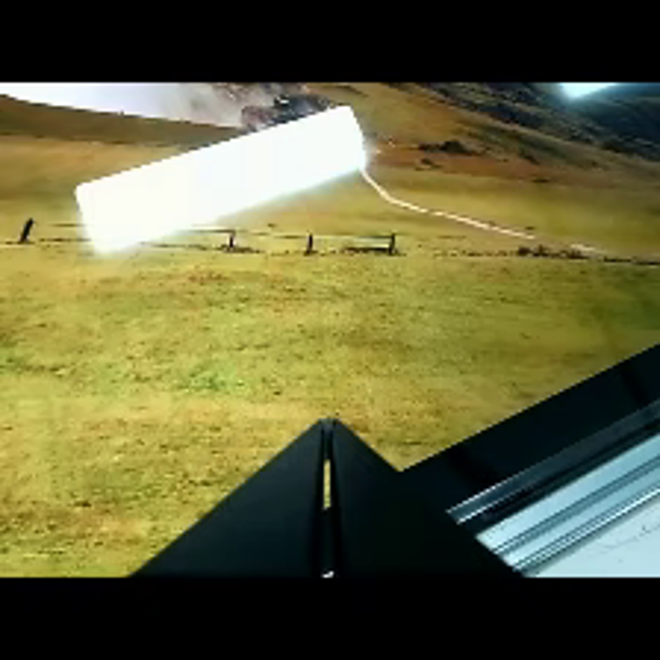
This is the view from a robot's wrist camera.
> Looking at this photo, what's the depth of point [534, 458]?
approx. 20.4 in
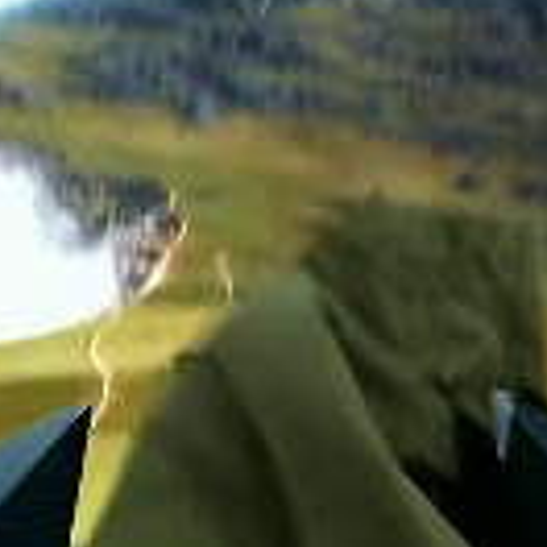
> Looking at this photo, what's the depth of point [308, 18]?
approx. 20.9 in
